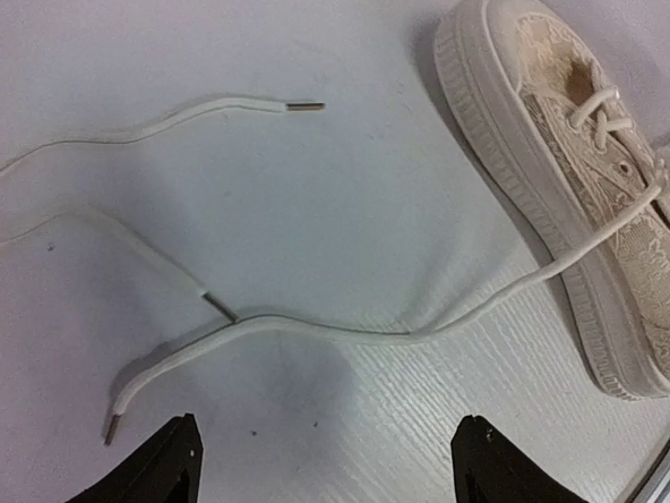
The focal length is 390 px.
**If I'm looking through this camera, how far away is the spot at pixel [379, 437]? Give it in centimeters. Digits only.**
16.0

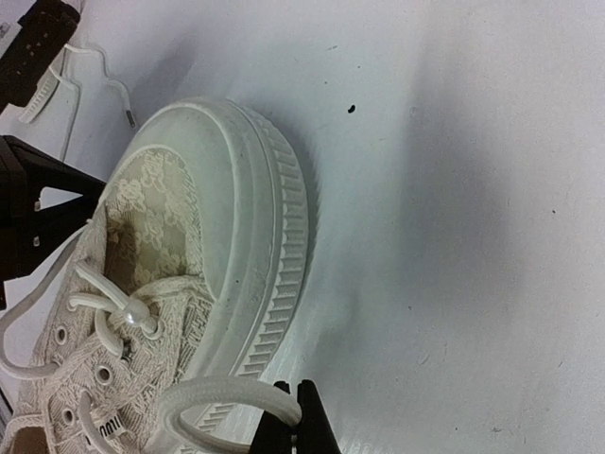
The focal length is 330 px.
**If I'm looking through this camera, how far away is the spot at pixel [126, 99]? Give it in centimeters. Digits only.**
21.4

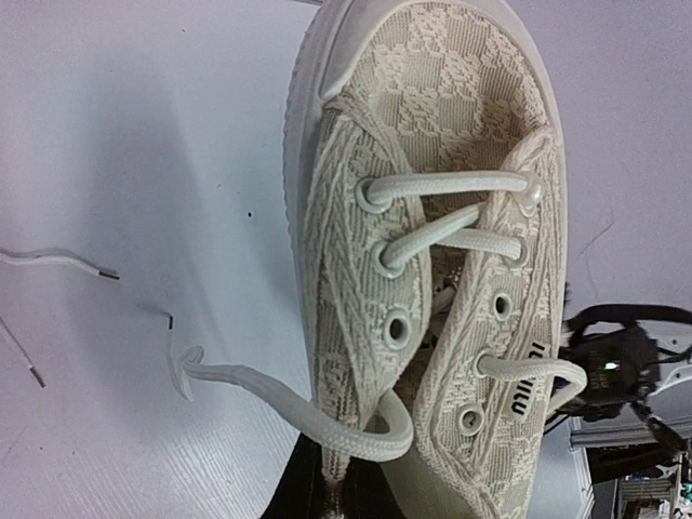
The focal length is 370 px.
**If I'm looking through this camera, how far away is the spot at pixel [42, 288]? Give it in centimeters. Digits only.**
23.1

